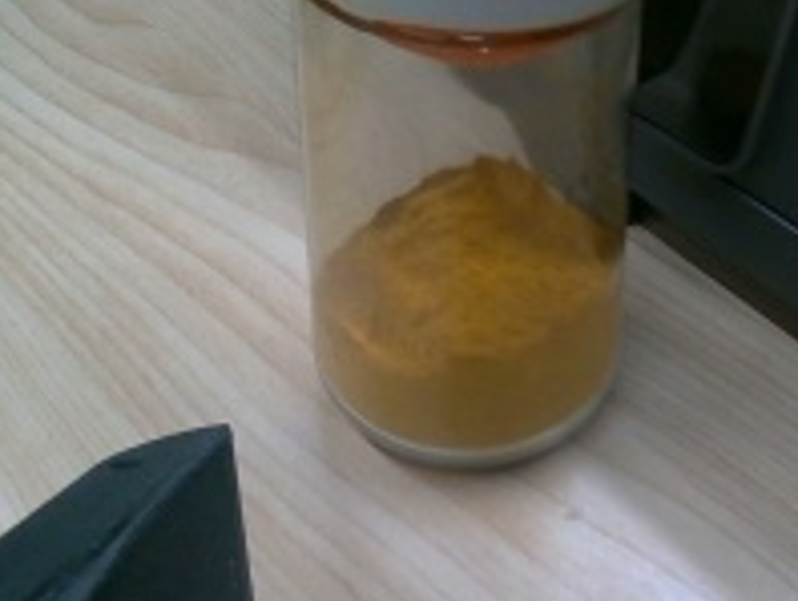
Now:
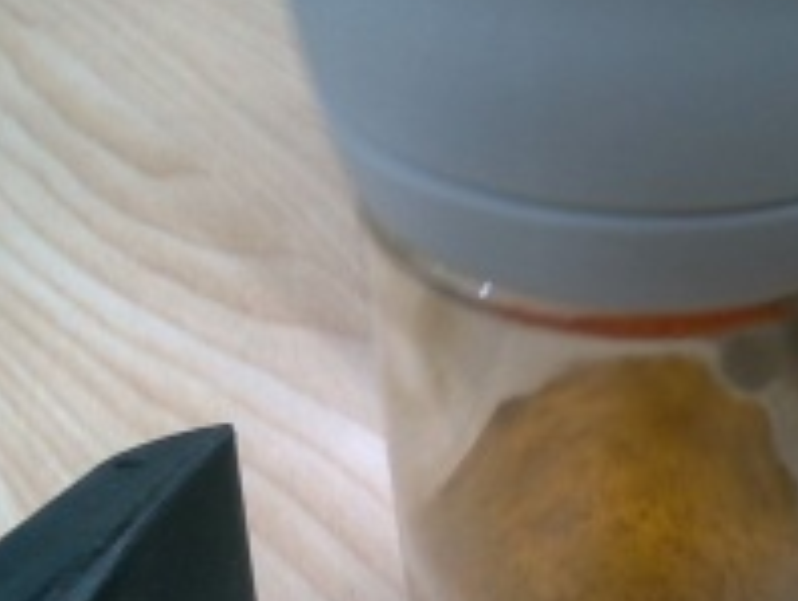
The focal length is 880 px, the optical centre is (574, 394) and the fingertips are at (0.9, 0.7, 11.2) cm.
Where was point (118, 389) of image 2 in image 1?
[75, 188]
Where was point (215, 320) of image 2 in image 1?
[158, 142]
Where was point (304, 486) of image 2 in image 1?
[232, 267]
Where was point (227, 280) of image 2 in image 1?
[169, 113]
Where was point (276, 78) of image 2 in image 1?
out of view
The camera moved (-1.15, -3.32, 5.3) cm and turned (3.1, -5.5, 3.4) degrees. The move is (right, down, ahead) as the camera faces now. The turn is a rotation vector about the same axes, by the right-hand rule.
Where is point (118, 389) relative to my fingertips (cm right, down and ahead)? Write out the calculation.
Match in image 1: (75, 188)
Lens distortion: small
Without the rotation = (75, 188) rotated by (-3.1, 5.5, -3.4) degrees = (176, 272)
Shift in y = 272 − 389 = -117 px
Pixels from centre = 272 − 394 = -122 px
Depth = (focal length × move down − pixels from centre × move ahead) ÷ shift = (880 × (-3.32) − (-122) × 5.3) ÷ (-117) = (-2921.6 − (-646.6)) ÷ (-117) = -2275 ÷ (-117) = 19.4 cm
Right of the camera = (x − centre x) × depth ÷ focal length = (118 − 574) × 19.4 ÷ 880 = -10.1 cm
Down from the camera = (y − centre y) × depth ÷ focal length = (389 − 394) × 19.4 ÷ 880 = -0.1 cm
From the fingertips = (right, down, depth) − fingertips = (-10.1, -0.1, 19.4) − (0.9, 0.7, 11.2) = (-11.0, -0.8, 8.2) cm
If I closed now, would that point be between the fingertips? no
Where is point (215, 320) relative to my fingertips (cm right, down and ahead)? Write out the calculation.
Match in image 1: (158, 142)
Lens distortion: small
Without the rotation = (158, 142) rotated by (-3.1, 5.5, -3.4) degrees = (250, 223)
Shift in y = 223 − 320 = -97 px
Pixels from centre = 223 − 394 = -171 px
Depth = (focal length × move down − pixels from centre × move ahead) ÷ shift = (880 × (-3.32) − (-171) × 5.3) ÷ (-97) = (-2921.6 − (-906.3)) ÷ (-97) = -2015.3 ÷ (-97) = 20.8 cm
Right of the camera = (x − centre x) × depth ÷ focal length = (215 − 574) × 20.8 ÷ 880 = -8.5 cm
Down from the camera = (y − centre y) × depth ÷ focal length = (320 − 394) × 20.8 ÷ 880 = -1.7 cm
From the fingertips = (right, down, depth) − fingertips = (-8.5, -1.7, 20.8) − (0.9, 0.7, 11.2) = (-9.4, -2.4, 9.6) cm
If I closed now, would that point be between the fingertips? no
